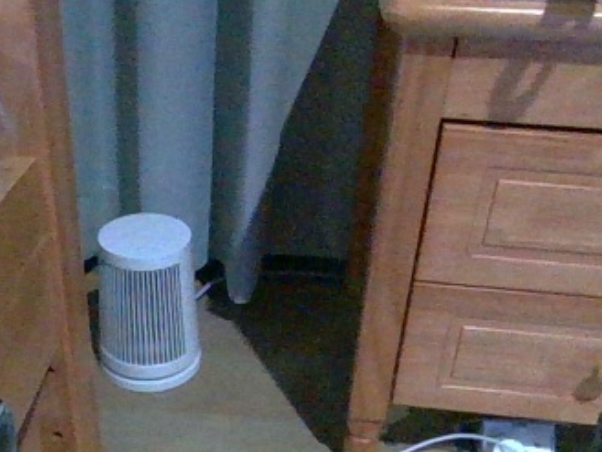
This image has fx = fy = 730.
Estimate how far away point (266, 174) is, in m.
0.928
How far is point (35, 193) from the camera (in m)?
0.483
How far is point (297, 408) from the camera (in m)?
0.885
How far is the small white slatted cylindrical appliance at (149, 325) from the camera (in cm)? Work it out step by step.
Real span ≈ 21.8 cm
Edges: (149, 213), (149, 390)
Span in the image = 390 − 213 = 177 px
Distance from the camera = focal length × real span ÷ span in the image = 730 × 21.8 ÷ 177 = 89.9 cm
